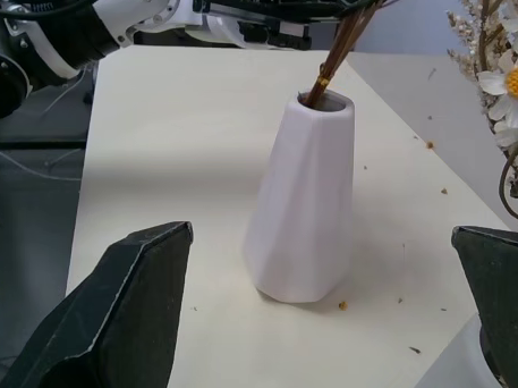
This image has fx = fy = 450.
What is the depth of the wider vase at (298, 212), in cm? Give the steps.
True span ≈ 14.3 cm
Endpoints: (296, 302), (301, 96)
Span in the image = √((301 − 296)² + (302 − 96)²) = 206 px
Distance = focal length × true span / span in the image = 450 × 14.3 / 206 = 31.2 cm
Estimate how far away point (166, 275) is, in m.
0.084
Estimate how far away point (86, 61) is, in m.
0.347
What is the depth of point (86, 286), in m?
0.068
